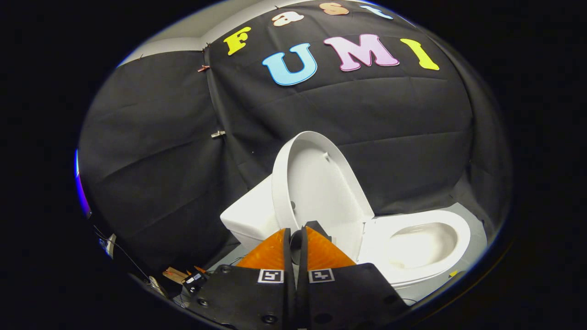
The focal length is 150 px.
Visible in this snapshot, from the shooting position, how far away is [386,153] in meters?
0.667

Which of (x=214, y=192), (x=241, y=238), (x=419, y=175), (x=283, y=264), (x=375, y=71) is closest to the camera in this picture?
(x=283, y=264)

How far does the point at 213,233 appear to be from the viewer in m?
0.919

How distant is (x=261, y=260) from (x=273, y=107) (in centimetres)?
86.4

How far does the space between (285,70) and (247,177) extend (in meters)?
0.869

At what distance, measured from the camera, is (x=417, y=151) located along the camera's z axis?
1.944ft

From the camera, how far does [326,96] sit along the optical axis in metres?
0.661

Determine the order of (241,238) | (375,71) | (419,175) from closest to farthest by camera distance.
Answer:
(241,238) < (375,71) < (419,175)

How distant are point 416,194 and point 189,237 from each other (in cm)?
151.7

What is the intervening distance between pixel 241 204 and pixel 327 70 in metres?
0.790

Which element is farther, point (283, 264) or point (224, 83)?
point (224, 83)

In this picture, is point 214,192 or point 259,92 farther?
point 214,192

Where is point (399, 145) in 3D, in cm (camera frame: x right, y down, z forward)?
(51.2, -14.6, 62.2)

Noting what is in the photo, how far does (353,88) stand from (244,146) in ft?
2.662

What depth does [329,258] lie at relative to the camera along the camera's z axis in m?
0.090

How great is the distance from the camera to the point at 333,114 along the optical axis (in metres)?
0.690

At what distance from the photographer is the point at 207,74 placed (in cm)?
86.7

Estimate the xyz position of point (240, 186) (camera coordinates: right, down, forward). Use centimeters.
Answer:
(-44.5, 14.2, 110.7)

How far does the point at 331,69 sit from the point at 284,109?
367 millimetres

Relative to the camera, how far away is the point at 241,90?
82.4 cm

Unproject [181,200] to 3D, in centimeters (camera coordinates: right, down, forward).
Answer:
(-75.9, 22.2, 74.8)

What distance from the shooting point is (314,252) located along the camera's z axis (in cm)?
9.9

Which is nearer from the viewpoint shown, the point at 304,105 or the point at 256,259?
the point at 256,259
